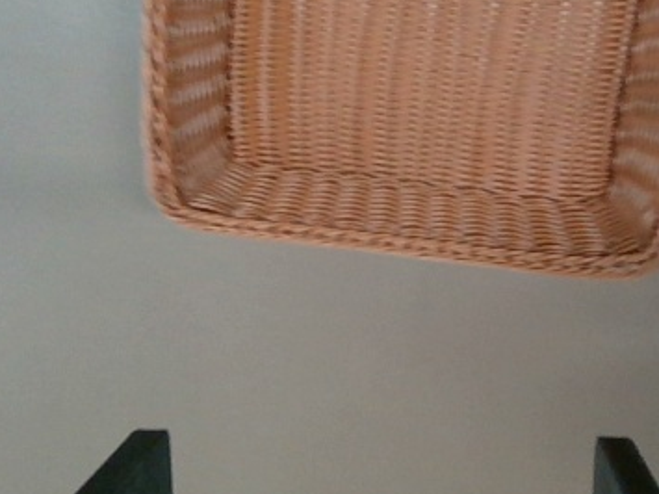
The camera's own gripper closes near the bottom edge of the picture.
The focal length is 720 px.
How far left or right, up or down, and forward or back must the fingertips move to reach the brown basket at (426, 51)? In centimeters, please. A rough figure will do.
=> 1 cm right, 14 cm up, 34 cm forward
